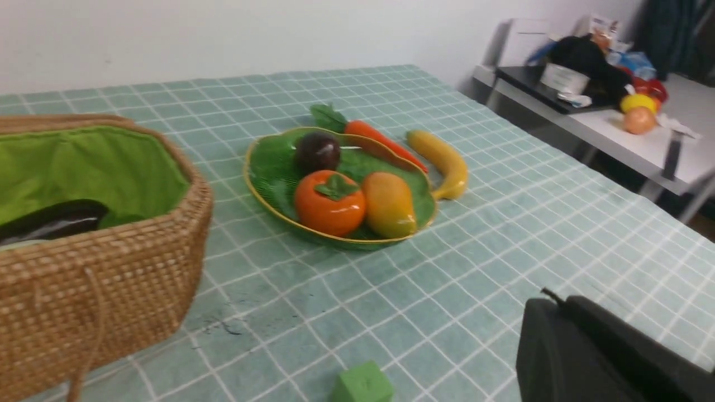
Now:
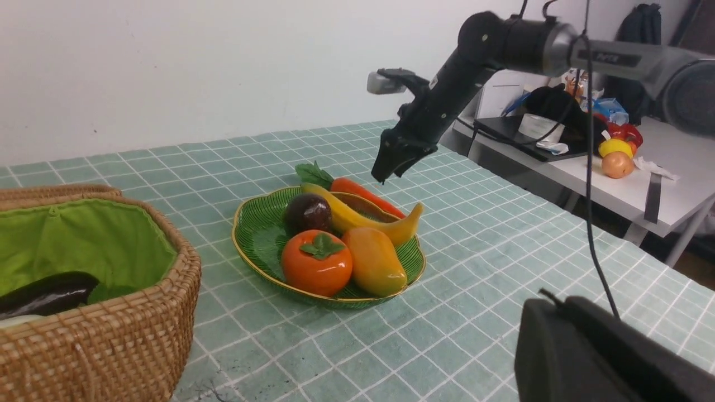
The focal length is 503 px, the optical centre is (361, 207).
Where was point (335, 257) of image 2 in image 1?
[349, 199]
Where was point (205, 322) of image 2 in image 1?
[215, 255]
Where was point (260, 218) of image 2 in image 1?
[272, 156]
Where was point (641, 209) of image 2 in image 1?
[659, 166]
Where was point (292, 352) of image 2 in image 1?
[301, 288]
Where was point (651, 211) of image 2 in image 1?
[669, 168]
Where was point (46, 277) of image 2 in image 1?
[56, 204]
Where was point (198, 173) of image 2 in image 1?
[210, 109]
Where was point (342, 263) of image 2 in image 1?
[355, 205]
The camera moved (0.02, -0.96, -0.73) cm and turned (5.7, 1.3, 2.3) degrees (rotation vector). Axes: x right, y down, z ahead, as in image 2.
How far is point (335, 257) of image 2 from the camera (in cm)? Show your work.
Match in image 1: (349, 199)
Lens distortion: small
Without the rotation = (349, 199) rotated by (-5.7, -1.3, -2.3) degrees = (338, 250)
Disparity in y = 250 - 257 = -7 px, too small to triangulate
Estimated depth: about 56.6 cm
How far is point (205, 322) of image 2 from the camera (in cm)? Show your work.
Match in image 1: (215, 255)
Lens distortion: small
Without the rotation = (215, 255) rotated by (-5.7, -1.3, -2.3) degrees = (203, 313)
Disparity in y = 313 - 322 = -9 px, too small to triangulate
Estimated depth: about 53.4 cm
